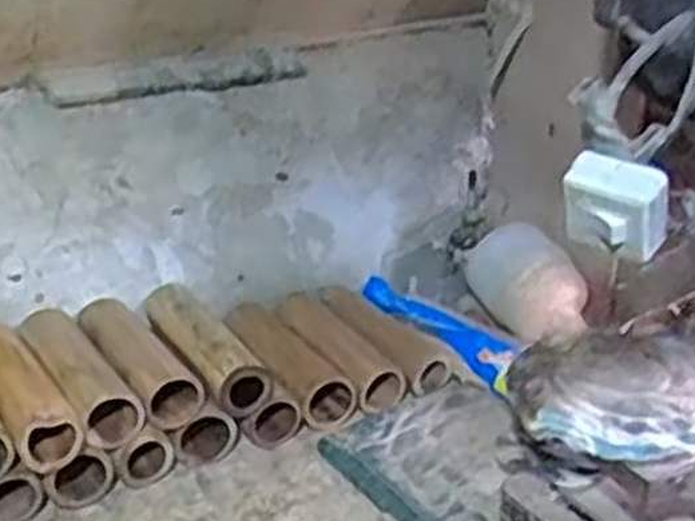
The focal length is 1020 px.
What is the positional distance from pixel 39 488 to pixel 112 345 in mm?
153

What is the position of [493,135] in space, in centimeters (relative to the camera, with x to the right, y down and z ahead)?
(16.5, -14.0, 115.7)

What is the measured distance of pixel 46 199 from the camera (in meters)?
0.94

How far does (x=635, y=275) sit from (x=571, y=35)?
9.72 inches

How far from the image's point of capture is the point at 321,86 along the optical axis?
106.0cm

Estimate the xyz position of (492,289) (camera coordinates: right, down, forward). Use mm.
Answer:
(154, 31, 1076)

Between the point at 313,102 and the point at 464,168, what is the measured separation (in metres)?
0.22

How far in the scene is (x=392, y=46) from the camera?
109.7 cm

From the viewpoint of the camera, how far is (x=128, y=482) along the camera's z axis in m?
0.88

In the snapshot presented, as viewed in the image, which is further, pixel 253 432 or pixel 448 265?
pixel 448 265

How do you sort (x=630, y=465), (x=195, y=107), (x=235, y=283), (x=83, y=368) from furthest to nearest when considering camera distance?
1. (x=235, y=283)
2. (x=195, y=107)
3. (x=83, y=368)
4. (x=630, y=465)

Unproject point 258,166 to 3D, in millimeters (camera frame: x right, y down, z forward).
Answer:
(-89, -94, 1041)

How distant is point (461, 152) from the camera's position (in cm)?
117.9

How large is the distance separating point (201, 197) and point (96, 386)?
0.24m

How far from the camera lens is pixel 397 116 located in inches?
43.80

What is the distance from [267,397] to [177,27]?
1.163 ft

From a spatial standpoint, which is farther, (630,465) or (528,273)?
(528,273)

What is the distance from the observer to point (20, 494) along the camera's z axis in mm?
851

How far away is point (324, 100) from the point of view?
1.06 m

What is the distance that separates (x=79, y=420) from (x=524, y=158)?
55.8 cm

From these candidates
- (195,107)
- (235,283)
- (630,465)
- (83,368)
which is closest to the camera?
(630,465)

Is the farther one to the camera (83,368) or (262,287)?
(262,287)

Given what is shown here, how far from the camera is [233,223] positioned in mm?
1053
